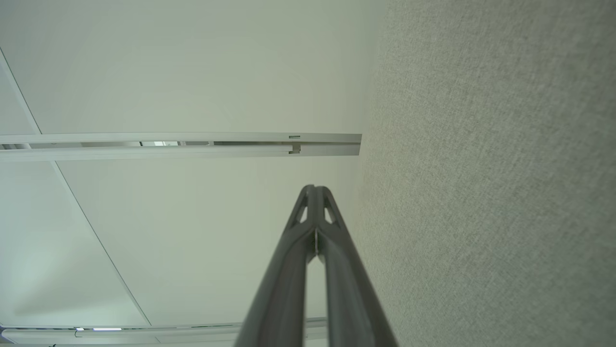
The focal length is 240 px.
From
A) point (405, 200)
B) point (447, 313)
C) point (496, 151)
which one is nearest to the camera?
point (496, 151)

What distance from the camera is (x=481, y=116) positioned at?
15.8cm

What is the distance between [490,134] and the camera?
0.493 ft

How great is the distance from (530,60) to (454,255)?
0.461 ft

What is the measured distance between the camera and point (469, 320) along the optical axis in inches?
6.65

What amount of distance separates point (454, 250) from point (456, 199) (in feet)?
0.133

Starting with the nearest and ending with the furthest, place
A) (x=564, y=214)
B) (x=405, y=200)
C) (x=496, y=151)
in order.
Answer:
(x=564, y=214) < (x=496, y=151) < (x=405, y=200)

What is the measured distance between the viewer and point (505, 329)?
5.55 inches

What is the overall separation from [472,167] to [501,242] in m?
0.052

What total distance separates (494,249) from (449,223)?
1.67 inches

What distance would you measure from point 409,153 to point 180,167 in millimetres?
634

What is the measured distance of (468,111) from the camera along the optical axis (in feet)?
0.556

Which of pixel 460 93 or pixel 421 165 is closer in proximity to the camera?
pixel 460 93

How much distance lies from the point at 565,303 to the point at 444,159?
0.116 meters

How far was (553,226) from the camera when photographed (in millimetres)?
114

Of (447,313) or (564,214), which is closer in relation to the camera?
(564,214)

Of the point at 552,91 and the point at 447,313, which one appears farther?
the point at 447,313

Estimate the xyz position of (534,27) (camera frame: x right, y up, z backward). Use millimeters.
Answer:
(122, 79, -120)

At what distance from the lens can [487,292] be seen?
15.4 centimetres

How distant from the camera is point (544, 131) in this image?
118mm

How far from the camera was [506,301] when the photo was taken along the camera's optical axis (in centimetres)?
14.0

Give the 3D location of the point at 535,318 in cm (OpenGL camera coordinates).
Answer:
(12.5, -7.9, -12.2)

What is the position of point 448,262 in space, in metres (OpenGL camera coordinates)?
(0.115, -0.073, -0.192)
